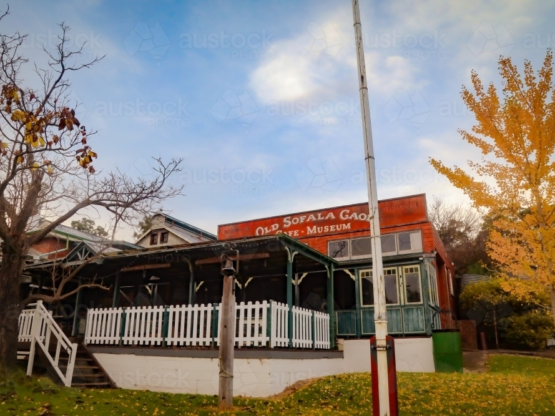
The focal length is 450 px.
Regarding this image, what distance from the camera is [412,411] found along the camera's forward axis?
8.20 meters

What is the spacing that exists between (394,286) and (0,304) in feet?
39.4

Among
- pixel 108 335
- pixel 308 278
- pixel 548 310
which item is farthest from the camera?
pixel 548 310

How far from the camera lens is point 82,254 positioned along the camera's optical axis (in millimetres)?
16187

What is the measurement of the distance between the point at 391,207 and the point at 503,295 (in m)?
8.73

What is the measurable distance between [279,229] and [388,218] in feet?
17.0

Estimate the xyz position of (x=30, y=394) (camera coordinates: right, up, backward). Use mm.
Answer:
(-5090, -3854, -9221)

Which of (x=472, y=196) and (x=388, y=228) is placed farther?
(x=388, y=228)

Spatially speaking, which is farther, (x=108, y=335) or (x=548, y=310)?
(x=548, y=310)

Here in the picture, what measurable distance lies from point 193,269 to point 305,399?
6120 millimetres

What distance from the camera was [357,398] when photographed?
947 cm

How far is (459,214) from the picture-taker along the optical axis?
42057mm

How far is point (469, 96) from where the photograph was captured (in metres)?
13.6

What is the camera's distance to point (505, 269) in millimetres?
13547

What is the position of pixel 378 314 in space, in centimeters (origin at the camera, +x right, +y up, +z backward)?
(137, -145, -605)

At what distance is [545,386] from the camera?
402 inches

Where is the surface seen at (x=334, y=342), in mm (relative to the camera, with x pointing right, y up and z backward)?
(1948, -4575, -15128)

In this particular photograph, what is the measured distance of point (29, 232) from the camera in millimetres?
16254

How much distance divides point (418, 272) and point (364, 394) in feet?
22.4

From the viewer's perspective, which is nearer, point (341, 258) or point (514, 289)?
point (514, 289)

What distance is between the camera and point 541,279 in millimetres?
12289

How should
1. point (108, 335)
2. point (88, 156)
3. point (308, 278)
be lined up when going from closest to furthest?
1. point (88, 156)
2. point (108, 335)
3. point (308, 278)

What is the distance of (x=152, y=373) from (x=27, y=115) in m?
7.30
